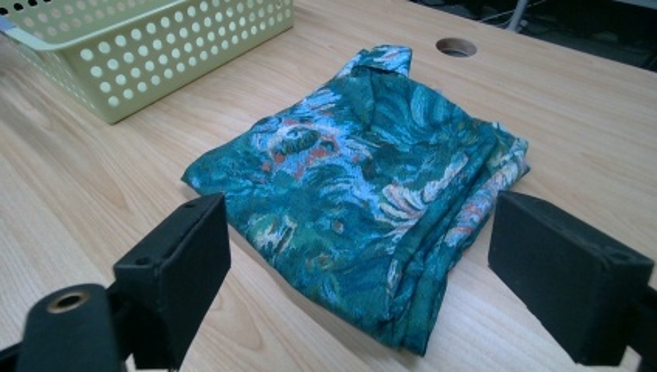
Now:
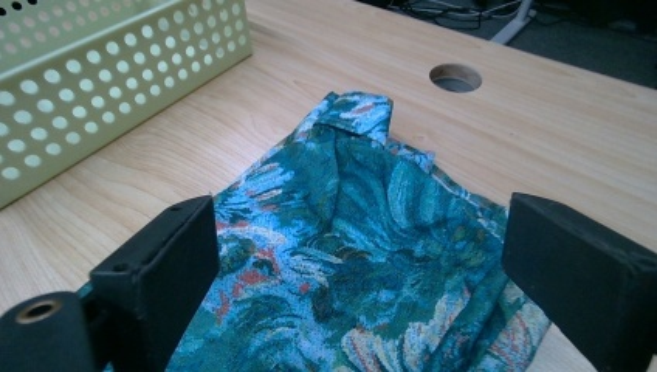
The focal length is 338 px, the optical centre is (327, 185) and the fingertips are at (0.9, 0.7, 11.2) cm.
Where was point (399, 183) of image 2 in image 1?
[418, 98]
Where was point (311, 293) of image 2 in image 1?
[361, 162]
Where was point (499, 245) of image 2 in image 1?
[487, 131]
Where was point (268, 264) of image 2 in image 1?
[331, 143]
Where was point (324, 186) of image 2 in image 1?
[364, 105]
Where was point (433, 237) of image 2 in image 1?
[442, 130]
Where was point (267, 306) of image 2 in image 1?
[329, 171]
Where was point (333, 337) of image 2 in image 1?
[376, 188]
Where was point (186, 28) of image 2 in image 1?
[241, 3]
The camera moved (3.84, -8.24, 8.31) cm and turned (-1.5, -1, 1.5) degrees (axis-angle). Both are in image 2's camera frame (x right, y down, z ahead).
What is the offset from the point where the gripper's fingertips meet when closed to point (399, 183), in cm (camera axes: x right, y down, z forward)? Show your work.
Match in image 1: (418, 98)
Lens distortion: small
With the camera's turn undone = (418, 98) rotated by (1.5, 1, -1.5) degrees = (423, 86)
Shift in y = 86 - 183 = -97 px
Pixels from centre = 86 - 185 = -99 px
Depth = (focal length × move down - pixels from centre × move ahead) / shift = (338 × (-8.24) - (-99) × 8.31) / (-97) = (-2785.12 - (-822.69)) / (-97) = -1962.43 / (-97) = 20.2 cm
Right of the camera = (x - centre x) × depth / focal length = (399 - 327) × 20.2 / 338 = 4.3 cm
Down from the camera = (y - centre y) × depth / focal length = (183 - 185) × 20.2 / 338 = -0.1 cm
From the fingertips = (right, down, depth) - fingertips = (4.3, -0.1, 20.2) - (0.9, 0.7, 11.2) = (3.4, -0.8, 9.0) cm
Is that point where the fingertips would close? no
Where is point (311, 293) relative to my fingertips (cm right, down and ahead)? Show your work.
Match in image 1: (361, 162)
Lens distortion: small
With the camera's turn undone = (361, 162) rotated by (1.5, 1, -1.5) degrees = (366, 152)
Shift in y = 152 - 293 = -141 px
Pixels from centre = 152 - 185 = -33 px
Depth = (focal length × move down - pixels from centre × move ahead) / shift = (338 × (-8.24) - (-33) × 8.31) / (-141) = (-2785.12 - (-274.23)) / (-141) = -2510.89 / (-141) = 17.8 cm
Right of the camera = (x - centre x) × depth / focal length = (311 - 327) × 17.8 / 338 = -0.8 cm
Down from the camera = (y - centre y) × depth / focal length = (293 - 185) × 17.8 / 338 = 5.7 cm
From the fingertips = (right, down, depth) - fingertips = (-0.8, 5.7, 17.8) - (0.9, 0.7, 11.2) = (-1.7, 5.0, 6.6) cm
Is that point where the fingertips would close? no
